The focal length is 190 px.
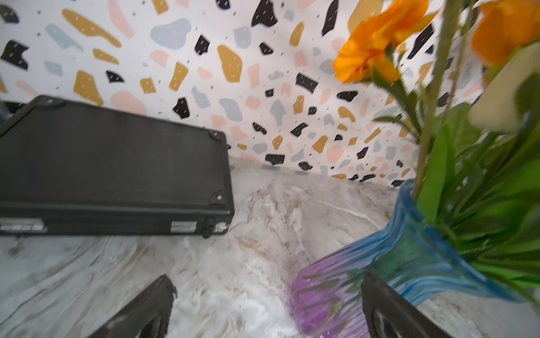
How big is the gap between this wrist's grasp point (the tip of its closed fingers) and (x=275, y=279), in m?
0.22

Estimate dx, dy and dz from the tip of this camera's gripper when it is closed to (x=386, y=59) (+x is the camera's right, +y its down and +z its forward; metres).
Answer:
(0.092, -0.134, 0.050)

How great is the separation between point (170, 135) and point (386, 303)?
14.25 inches

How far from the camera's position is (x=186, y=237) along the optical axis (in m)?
0.29

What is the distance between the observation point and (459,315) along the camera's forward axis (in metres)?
0.37

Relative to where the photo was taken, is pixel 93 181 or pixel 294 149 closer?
pixel 93 181

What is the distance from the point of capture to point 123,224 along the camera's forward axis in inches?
9.35

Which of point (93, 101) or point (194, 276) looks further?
point (93, 101)

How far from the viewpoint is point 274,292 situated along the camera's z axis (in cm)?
28.0

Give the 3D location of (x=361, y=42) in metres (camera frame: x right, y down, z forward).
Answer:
(0.071, -0.093, 0.141)

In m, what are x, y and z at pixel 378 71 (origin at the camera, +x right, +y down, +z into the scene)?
(0.089, -0.078, 0.149)

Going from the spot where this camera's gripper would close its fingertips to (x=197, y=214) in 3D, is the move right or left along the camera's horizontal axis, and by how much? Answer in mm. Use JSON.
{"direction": "left", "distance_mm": 95}

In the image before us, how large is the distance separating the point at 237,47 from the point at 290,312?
1.313 feet

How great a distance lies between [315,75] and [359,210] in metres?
0.33

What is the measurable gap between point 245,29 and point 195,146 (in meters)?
0.20

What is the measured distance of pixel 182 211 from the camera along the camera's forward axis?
249 mm

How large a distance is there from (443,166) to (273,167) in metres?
0.36

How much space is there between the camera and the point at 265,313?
25.8 cm

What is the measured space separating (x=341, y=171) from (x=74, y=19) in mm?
630

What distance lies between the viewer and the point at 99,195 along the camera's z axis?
8.83 inches

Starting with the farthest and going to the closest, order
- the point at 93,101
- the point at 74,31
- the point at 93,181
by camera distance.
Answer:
the point at 93,101, the point at 74,31, the point at 93,181

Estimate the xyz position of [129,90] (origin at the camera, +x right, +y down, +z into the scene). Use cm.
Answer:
(-23.9, -13.9, 32.7)

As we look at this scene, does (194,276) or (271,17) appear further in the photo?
(271,17)

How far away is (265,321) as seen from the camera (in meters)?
0.25

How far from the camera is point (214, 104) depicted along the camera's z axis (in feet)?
1.24

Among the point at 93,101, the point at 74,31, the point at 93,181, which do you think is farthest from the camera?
the point at 93,101

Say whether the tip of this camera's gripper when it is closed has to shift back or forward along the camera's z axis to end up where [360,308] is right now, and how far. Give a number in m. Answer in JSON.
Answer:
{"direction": "forward", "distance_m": 0.108}
